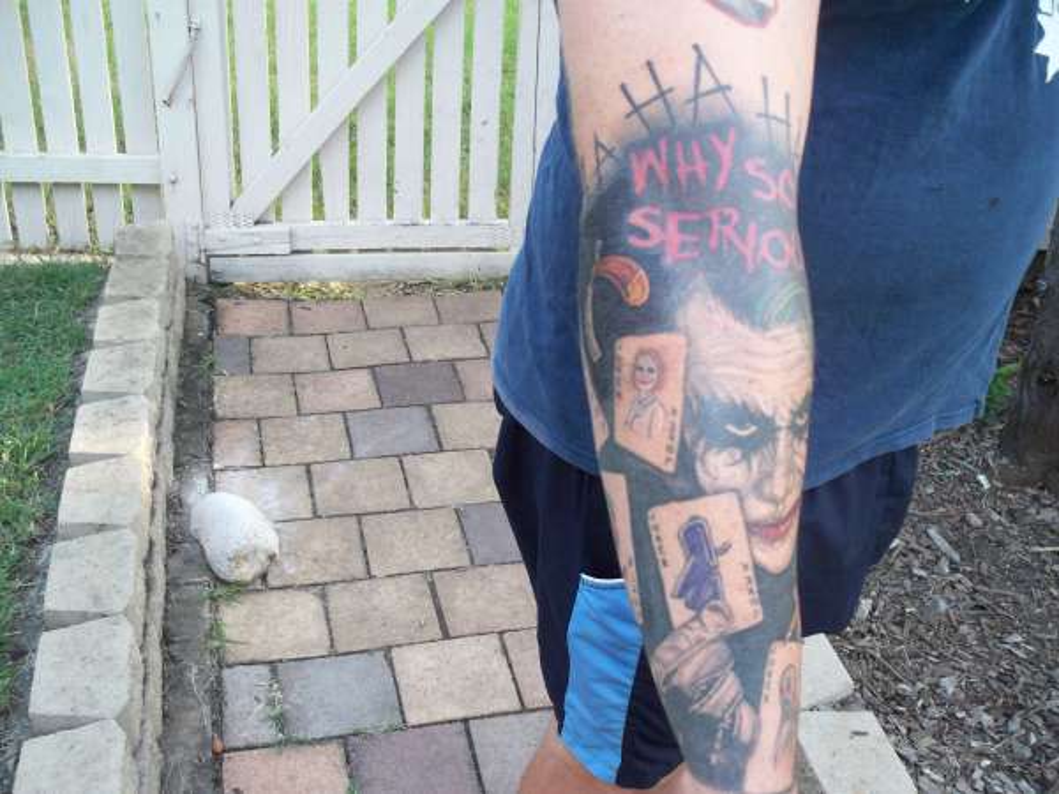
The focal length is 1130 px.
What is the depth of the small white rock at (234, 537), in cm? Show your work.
Endpoints: (234, 493), (234, 584)
Actual span: about 16.9 cm
Span in pixels = 584 - 493 = 91 px
Depth = focal length * actual span / span in pixels = 1130 * 16.9 / 91 = 209.9 cm
